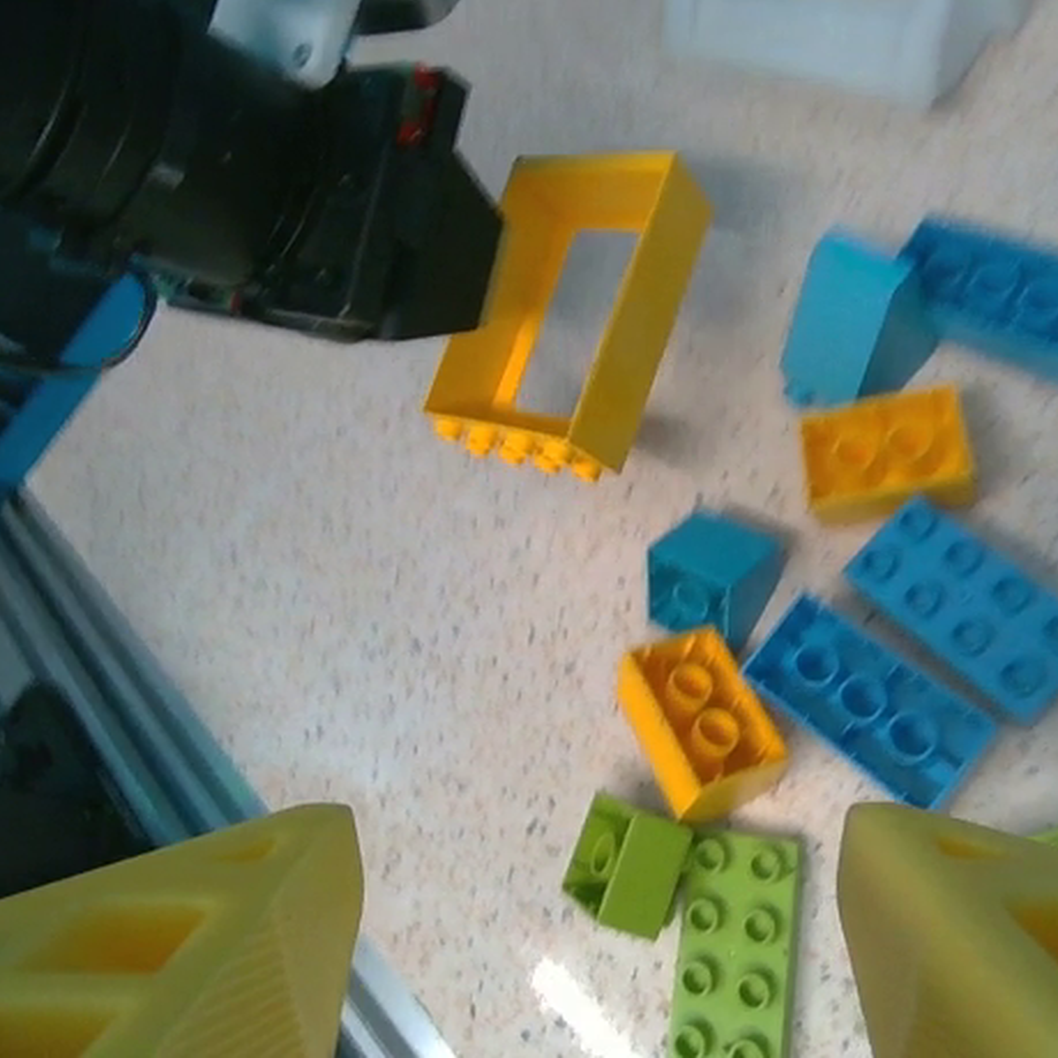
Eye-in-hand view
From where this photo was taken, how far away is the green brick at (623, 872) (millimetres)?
245 millimetres.
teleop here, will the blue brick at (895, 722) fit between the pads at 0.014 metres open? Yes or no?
No.
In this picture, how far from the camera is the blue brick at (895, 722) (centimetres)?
23.9 centimetres.
